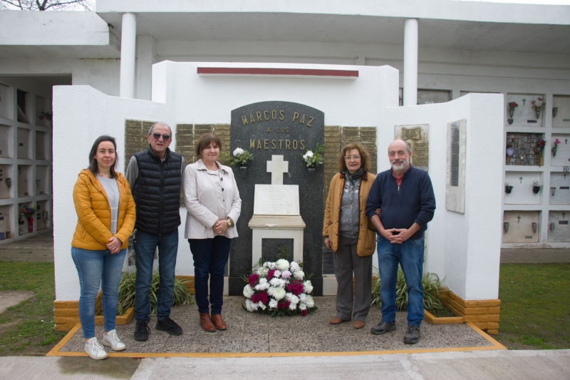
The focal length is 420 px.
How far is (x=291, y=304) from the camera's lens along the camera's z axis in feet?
12.8

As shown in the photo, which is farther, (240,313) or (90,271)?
(240,313)

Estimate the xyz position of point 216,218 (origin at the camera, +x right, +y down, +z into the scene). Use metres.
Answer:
(-0.55, 0.23, 3.35)

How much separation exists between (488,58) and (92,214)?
23.7 feet

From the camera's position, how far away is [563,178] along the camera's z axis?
7531 millimetres

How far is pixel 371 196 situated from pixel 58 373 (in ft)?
8.67

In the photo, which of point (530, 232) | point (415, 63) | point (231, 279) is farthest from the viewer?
point (530, 232)

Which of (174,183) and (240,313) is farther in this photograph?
(240,313)

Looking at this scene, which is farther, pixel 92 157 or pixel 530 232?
pixel 530 232

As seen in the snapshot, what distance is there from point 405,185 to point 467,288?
1.24 m

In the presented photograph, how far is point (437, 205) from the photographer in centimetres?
438

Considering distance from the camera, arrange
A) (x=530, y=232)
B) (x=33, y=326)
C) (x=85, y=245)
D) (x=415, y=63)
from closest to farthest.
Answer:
(x=85, y=245)
(x=33, y=326)
(x=415, y=63)
(x=530, y=232)

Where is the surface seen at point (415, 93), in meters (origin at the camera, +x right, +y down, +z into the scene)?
(1.92, -1.42, 6.14)

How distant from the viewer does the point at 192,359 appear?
301 cm

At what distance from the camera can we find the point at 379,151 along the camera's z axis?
4668 millimetres

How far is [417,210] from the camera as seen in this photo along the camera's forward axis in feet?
11.0

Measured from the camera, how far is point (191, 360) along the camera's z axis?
3.00 m

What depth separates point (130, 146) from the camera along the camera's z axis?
4352 mm

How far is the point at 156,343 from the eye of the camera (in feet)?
10.8

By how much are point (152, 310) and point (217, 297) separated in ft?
2.63

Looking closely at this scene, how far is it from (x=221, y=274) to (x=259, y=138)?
1.69 meters

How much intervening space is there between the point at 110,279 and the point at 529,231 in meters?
7.24

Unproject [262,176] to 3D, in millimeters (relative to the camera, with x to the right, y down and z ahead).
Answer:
(-249, -150, 4609)
